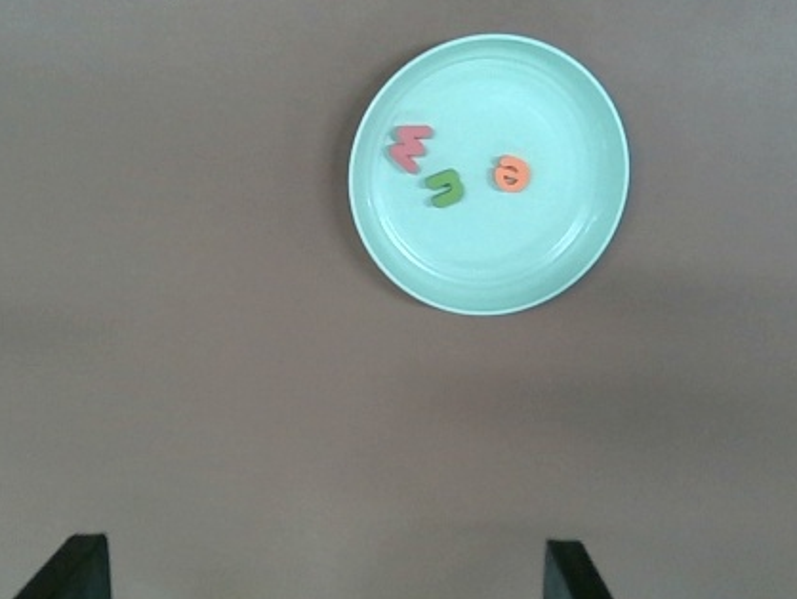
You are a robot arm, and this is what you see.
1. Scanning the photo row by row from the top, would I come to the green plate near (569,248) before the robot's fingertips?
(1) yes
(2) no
(1)
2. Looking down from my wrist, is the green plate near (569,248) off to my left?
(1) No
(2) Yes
(1)
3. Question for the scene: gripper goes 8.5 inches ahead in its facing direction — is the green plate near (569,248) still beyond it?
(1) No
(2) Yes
(2)
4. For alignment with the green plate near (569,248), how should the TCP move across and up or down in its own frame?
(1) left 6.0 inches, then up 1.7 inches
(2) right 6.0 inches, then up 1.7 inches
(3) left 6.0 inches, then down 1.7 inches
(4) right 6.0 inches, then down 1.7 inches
(2)
